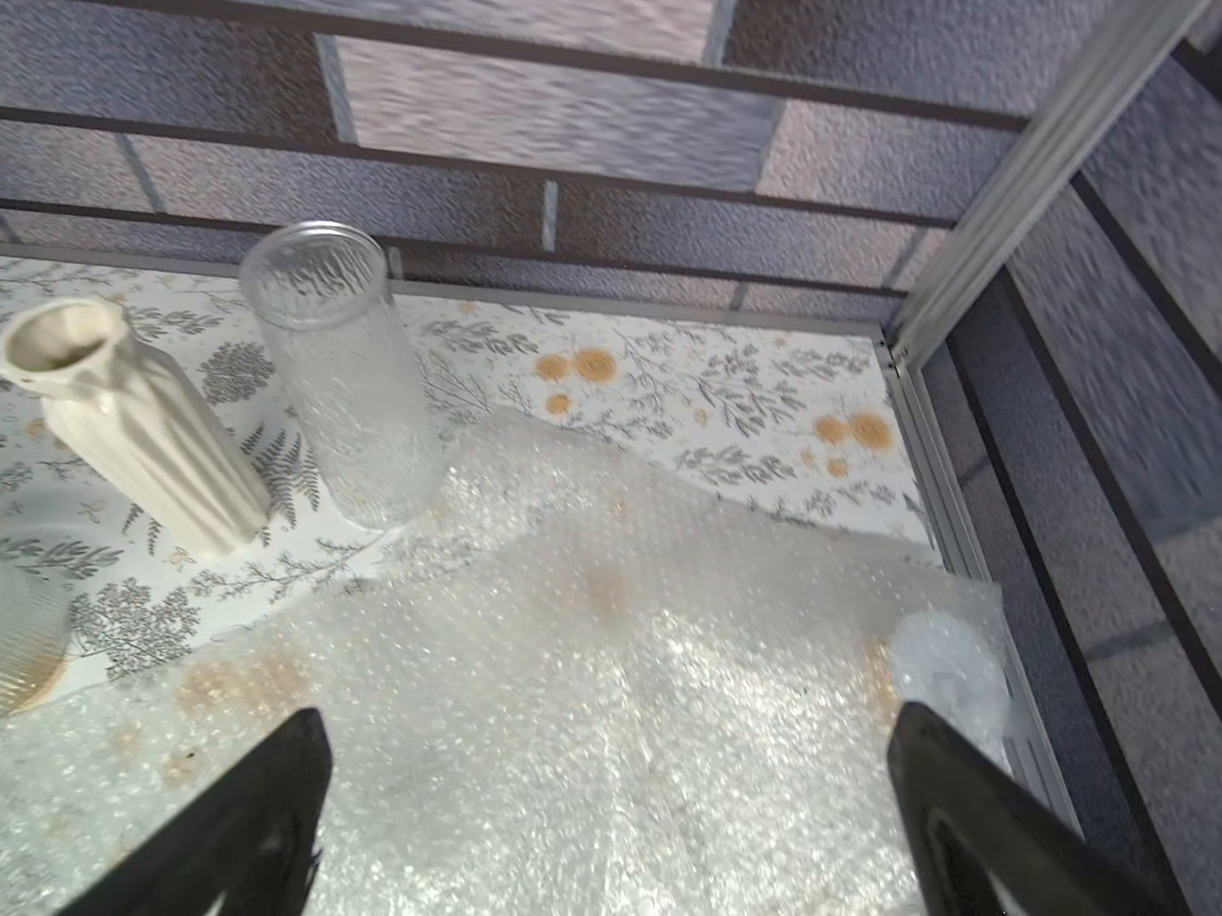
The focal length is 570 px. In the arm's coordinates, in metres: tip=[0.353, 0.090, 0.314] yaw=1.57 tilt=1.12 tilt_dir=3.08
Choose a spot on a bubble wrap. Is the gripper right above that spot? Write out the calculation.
Bubble wrap: at (575, 736)
Where the gripper would land: (544, 838)
Offset right in the picture ≈ 0.016 m
Offset up in the picture ≈ 0.050 m
Picture right, in the arm's axes = (cos(yaw), sin(yaw)) = (cos(1.57), sin(1.57)) = (0.001, 1.000)
Picture up, in the arm's axes = (-sin(yaw), cos(yaw)) = (-1.000, 0.001)
Move = offset right · picture right + offset up · picture up = 0.016 · (0.001, 1.000) + 0.050 · (-1.000, 0.001) = (-0.050, 0.016) m
New position = tip + move = (0.353, 0.090) + (-0.050, 0.016) = (0.303, 0.106) m
Distance to move = √((-0.050)² + 0.016²) = 0.052 m
Lined up (within 0.02 m)? 0.052 ≥ 0.02, so no
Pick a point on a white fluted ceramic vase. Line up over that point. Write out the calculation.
White fluted ceramic vase: at (136, 430)
Where the gripper would land: (544, 838)
Offset right in the picture ≈ -0.224 m
Offset up in the picture ≈ 0.151 m
Picture right, in the arm's axes = (cos(yaw), sin(yaw)) = (cos(1.57), sin(1.57)) = (0.001, 1.000)
Picture up, in the arm's axes = (-sin(yaw), cos(yaw)) = (-1.000, 0.001)
Move = offset right · picture right + offset up · picture up = -0.224 · (0.001, 1.000) + 0.151 · (-1.000, 0.001) = (-0.151, -0.224) m
New position = tip + move = (0.353, 0.090) + (-0.151, -0.224) = (0.202, -0.134) m
Distance to move = √((-0.151)² + (-0.224)²) = 0.270 m
Lined up before moving (within 0.02 m)? 0.270 ≥ 0.02, so no
